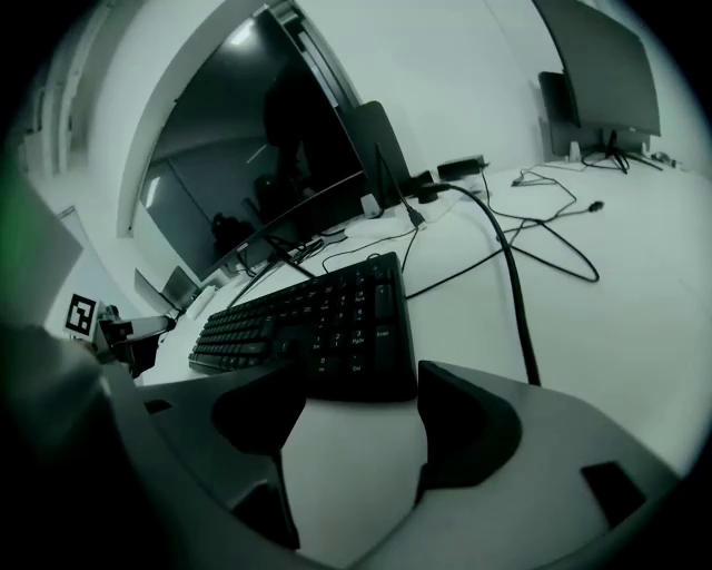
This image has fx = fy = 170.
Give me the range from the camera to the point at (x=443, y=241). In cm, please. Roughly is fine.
21
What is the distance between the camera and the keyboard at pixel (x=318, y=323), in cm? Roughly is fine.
15
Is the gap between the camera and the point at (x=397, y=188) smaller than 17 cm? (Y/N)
N
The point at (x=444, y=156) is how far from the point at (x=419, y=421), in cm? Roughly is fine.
57
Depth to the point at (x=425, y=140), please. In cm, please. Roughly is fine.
36
